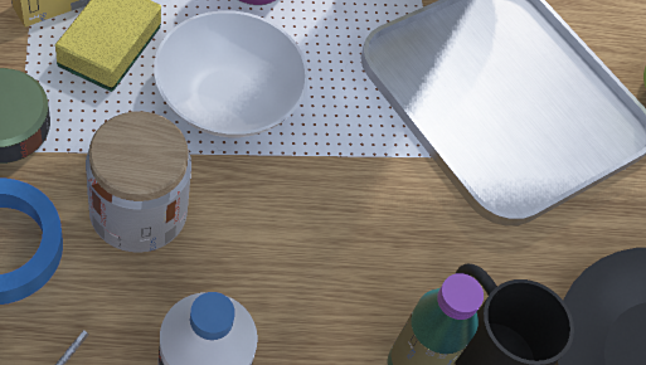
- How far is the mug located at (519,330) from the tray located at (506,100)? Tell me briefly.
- About 25 centimetres.
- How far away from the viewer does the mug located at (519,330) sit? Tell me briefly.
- The mug located at (519,330) sits about 85 centimetres away.
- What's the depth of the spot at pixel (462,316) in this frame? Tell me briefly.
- The camera is 71 centimetres from the spot at pixel (462,316).
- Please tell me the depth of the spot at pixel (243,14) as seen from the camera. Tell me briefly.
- Depth: 94 centimetres.
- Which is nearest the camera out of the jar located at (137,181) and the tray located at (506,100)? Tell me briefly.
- The jar is closer to the camera.
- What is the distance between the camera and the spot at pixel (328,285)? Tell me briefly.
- The camera is 86 centimetres from the spot at pixel (328,285).
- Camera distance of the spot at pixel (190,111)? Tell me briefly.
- The camera is 92 centimetres from the spot at pixel (190,111).
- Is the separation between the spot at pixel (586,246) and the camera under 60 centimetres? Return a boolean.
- False
